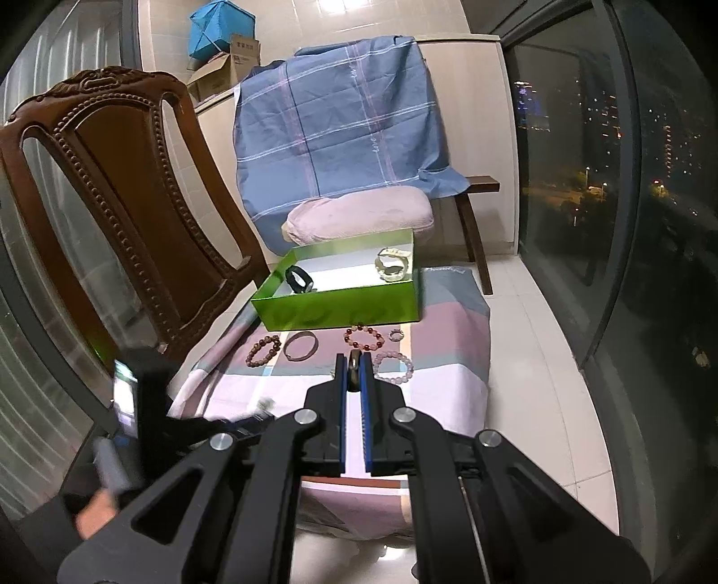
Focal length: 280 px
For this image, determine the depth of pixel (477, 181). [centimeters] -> 95.1
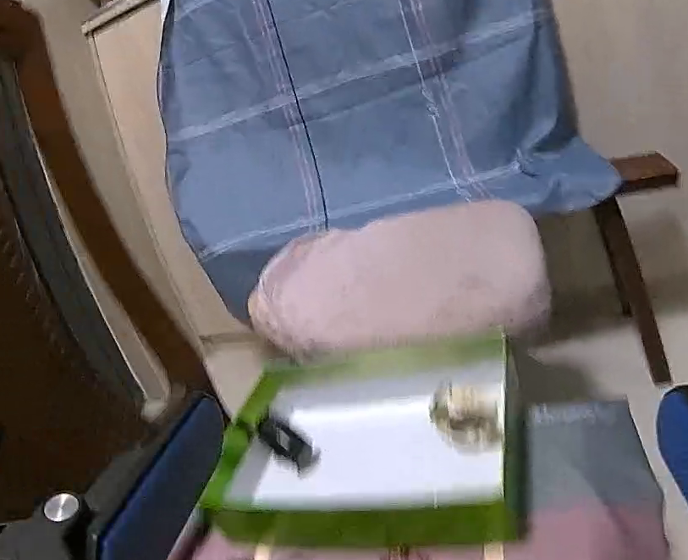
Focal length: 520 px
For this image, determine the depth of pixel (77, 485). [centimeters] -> 39.8
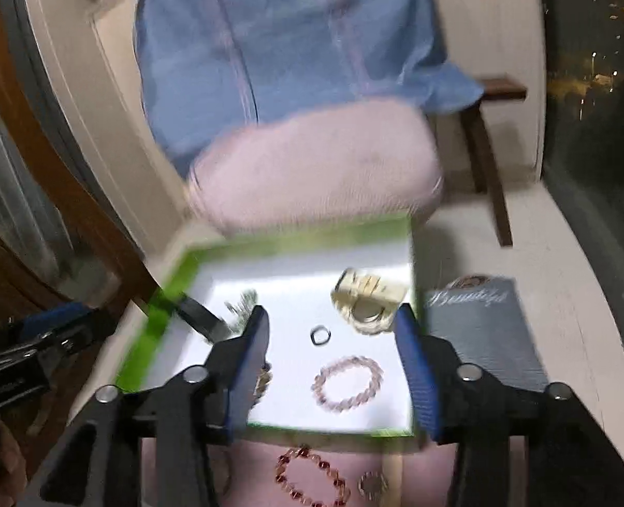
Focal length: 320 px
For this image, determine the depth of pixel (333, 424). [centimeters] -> 24.1
